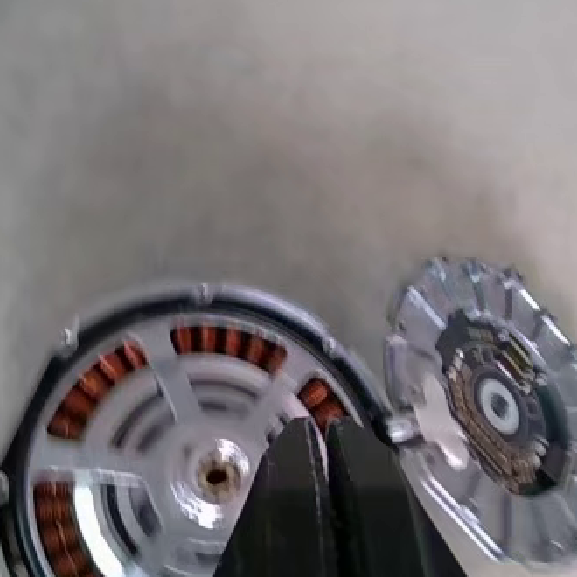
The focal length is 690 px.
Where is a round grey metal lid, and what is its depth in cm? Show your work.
Location: (500, 424)
Opposite edges: (455, 261), (536, 563)
Size in the image = √((536 - 455)² + (563 - 261)²) = 313 px
Actual size ≈ 8.4 cm
Depth = focal length × actual size / size in the image = 690 × 8.4 / 313 = 18.5 cm
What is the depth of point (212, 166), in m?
0.206
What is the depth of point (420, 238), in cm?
22.2
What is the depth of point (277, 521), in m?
0.073
